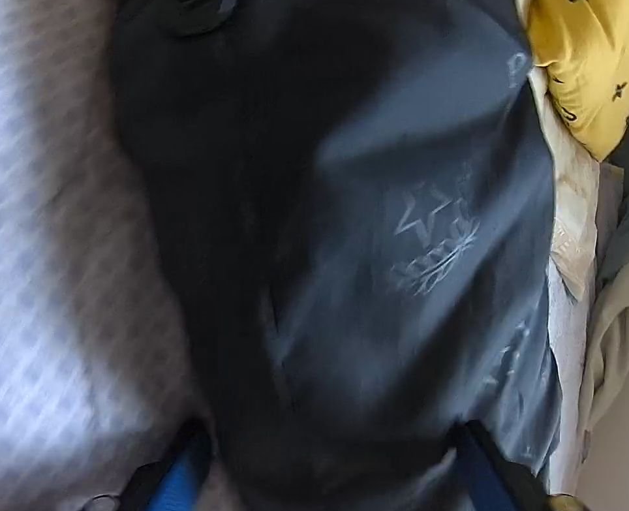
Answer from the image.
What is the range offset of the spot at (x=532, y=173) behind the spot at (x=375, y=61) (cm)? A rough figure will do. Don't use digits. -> Three centimetres.
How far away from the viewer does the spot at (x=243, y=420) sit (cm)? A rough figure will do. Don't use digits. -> Eight centimetres.
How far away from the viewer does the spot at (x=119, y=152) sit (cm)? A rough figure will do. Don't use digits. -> Eight centimetres.
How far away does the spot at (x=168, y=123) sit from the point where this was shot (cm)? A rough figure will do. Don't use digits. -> Seven centimetres.
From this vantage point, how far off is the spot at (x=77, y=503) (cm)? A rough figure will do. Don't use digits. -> Seven centimetres.
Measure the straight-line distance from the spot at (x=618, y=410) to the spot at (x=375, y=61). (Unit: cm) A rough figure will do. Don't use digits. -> One hundred one centimetres.
